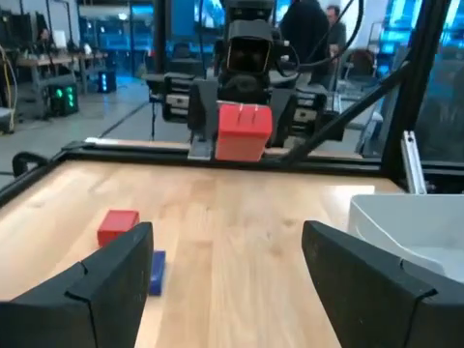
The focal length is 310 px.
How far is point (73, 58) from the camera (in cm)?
478.8
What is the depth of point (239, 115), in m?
0.281
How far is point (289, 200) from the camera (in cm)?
57.0
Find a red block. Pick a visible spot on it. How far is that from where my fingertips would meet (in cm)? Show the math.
Where the fingertips would meet: at (226, 232), depth ≈ 11.0 cm
Red block: at (121, 220), depth ≈ 43.2 cm
Forward = object depth - fingertip depth = 43.2 - 11.0 = 32.2 cm
Right of the fingertips ≈ -11.6 cm
Down from the fingertips ≈ 4.1 cm
Straight-line distance = sqrt(forward^2 + right^2 + down^2) = sqrt(32.2^2 + (-11.6)^2 + 4.1^2) = 34.5 cm
